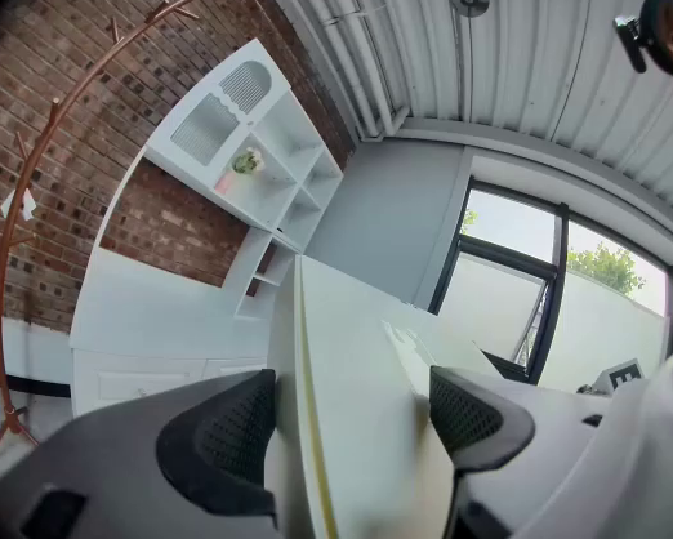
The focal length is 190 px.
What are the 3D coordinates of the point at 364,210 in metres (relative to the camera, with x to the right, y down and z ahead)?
(0.228, -0.492, 1.575)

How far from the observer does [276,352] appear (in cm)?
12.1

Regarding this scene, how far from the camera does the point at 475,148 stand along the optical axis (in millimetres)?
1278

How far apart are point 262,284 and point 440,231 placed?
1.314m

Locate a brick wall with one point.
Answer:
[52, 58]

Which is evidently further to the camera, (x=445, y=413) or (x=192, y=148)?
(x=192, y=148)

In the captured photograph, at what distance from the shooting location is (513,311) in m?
1.171

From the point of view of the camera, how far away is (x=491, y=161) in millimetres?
1214

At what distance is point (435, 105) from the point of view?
1.299m

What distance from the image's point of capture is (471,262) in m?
1.414

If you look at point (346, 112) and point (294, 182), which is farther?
point (346, 112)

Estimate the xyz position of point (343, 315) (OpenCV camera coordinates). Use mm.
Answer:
(5, 32, 132)

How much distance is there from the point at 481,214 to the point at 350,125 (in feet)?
4.896

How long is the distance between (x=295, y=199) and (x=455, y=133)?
1.444m

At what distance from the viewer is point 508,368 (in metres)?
1.005

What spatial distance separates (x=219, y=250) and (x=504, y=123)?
94.65 inches

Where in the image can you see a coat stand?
(9, 223)

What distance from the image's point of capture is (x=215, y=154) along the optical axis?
654mm

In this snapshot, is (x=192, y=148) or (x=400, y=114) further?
(x=400, y=114)
